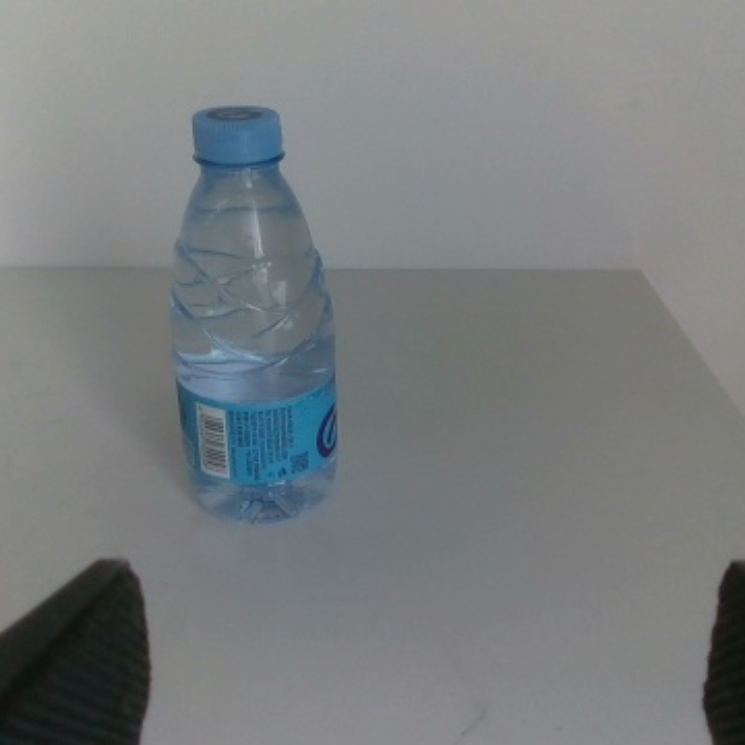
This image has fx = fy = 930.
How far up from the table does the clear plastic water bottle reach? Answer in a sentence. It stands 0.172 m high.
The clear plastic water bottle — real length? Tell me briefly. Around 0.165 m long.
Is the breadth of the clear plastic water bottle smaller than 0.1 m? Yes
